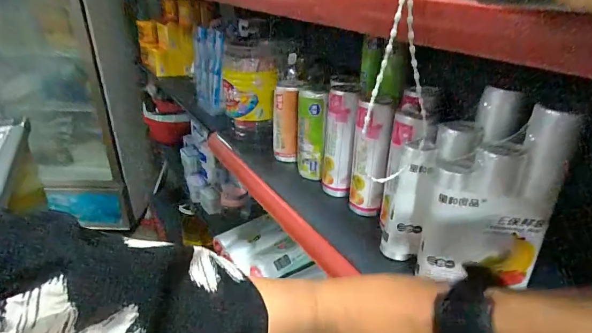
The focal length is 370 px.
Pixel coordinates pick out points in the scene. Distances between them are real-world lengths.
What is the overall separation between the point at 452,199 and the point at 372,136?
191mm

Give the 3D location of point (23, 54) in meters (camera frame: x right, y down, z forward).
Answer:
(-1.133, -0.466, 1.530)

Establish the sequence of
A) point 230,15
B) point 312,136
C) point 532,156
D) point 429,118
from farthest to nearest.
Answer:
point 230,15 > point 312,136 > point 429,118 > point 532,156

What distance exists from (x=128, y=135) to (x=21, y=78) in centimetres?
48.8

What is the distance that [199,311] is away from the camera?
8.84 inches

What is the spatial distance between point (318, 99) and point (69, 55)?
1.300m

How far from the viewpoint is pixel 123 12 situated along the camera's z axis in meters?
1.731

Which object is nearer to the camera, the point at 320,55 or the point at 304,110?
the point at 304,110

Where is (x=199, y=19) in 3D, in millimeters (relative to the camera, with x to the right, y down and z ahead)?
(-351, -536, 1339)

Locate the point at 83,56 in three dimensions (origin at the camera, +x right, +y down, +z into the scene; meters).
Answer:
(-0.858, -0.445, 1.489)

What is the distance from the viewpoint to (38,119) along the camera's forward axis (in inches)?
68.28

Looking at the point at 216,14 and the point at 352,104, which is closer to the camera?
the point at 352,104

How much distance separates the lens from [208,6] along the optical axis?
48.38 inches

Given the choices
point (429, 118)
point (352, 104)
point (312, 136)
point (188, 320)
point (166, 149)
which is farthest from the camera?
point (166, 149)

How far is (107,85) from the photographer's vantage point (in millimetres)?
1815

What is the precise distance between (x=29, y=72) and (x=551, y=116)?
74.47 inches

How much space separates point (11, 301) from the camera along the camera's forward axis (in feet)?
0.445

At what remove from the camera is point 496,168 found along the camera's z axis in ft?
1.342

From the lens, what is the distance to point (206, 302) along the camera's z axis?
0.226m

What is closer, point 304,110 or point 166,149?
point 304,110

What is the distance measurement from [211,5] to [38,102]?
102.6 cm

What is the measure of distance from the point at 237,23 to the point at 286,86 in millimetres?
431

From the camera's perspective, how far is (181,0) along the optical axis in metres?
1.434
